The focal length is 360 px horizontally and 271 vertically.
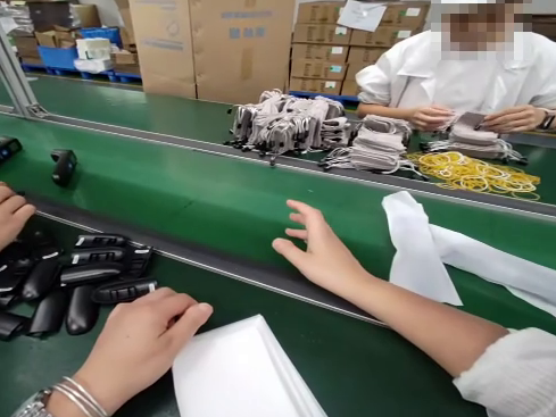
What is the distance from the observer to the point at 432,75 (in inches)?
38.71

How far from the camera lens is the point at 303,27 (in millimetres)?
2796

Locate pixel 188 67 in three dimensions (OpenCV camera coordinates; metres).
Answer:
(-0.279, -0.583, 1.078)

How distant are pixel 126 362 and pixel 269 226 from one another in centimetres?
30.5

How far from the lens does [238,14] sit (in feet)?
3.478

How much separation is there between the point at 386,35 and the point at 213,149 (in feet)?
9.200

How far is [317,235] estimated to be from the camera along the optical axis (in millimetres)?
414

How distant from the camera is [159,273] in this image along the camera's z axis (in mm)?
418

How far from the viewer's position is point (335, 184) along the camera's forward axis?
657mm

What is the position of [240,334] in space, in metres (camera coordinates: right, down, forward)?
(-0.037, 0.159, 0.344)

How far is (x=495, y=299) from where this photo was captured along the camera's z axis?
0.442 meters

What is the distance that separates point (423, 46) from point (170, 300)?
1009mm

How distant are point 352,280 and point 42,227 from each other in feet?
1.394

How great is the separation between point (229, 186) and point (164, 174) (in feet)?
0.437

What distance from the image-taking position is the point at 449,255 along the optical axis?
480 millimetres

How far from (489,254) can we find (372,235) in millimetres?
158

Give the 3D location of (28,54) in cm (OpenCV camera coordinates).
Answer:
(-316.3, -258.8, 417.1)

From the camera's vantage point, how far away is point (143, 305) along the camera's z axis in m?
0.317
